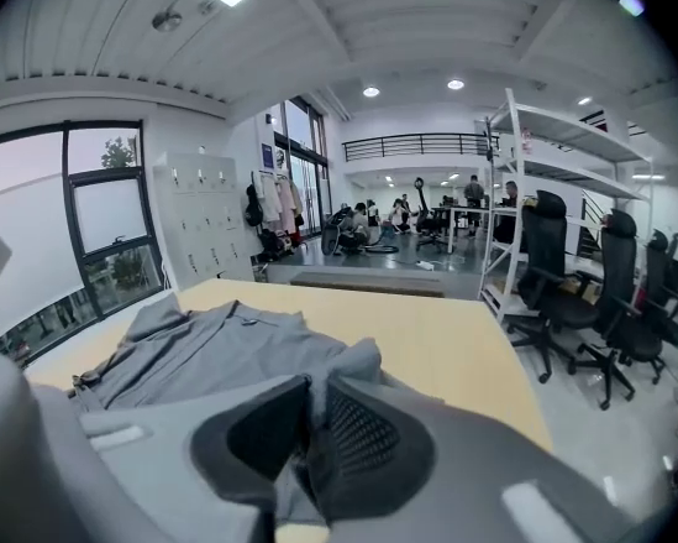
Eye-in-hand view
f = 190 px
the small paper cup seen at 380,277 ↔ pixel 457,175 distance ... not found
